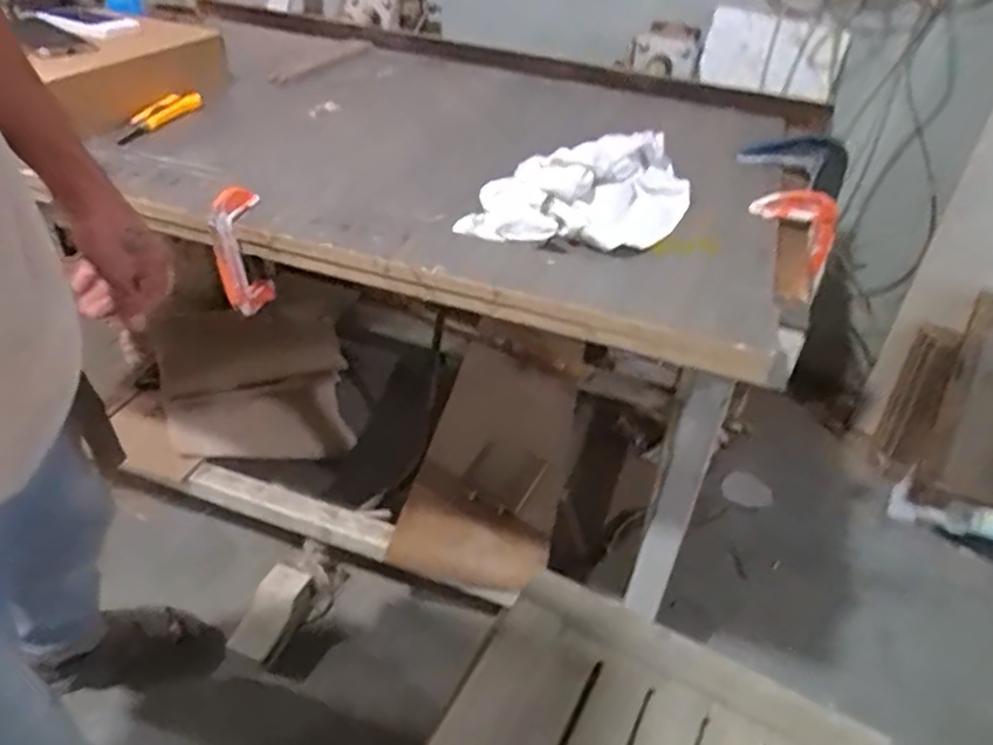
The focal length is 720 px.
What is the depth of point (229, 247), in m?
0.781
